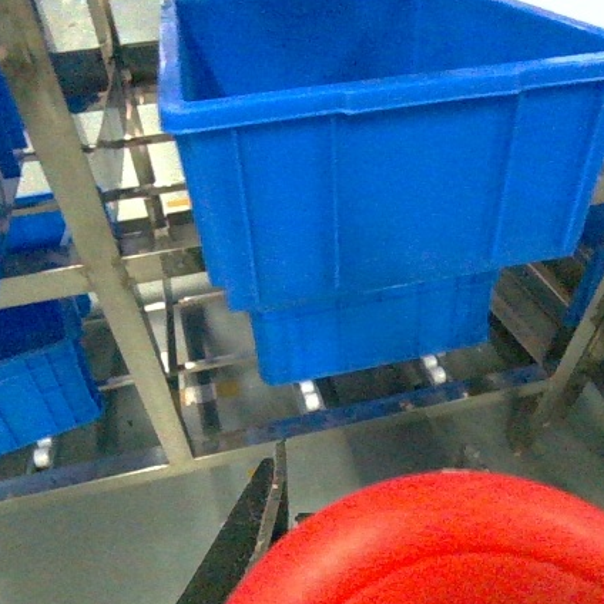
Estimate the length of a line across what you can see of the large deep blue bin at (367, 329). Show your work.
True size ≈ 40.1 cm
Opposite edges: (257, 350), (489, 308)
Apparent size = sqrt((489 - 257)^2 + (350 - 308)^2) = 236 px
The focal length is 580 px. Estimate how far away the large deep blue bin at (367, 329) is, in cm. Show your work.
Depth = focal length * true size / apparent size = 580 * 40.1 / 236 = 98.6 cm
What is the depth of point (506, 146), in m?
0.416
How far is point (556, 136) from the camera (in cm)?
42.1
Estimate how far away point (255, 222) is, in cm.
41.7
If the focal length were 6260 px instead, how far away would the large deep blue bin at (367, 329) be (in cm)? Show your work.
Depth = focal length * true size / apparent size = 6260 * 40.1 / 236 = 1063.7 cm
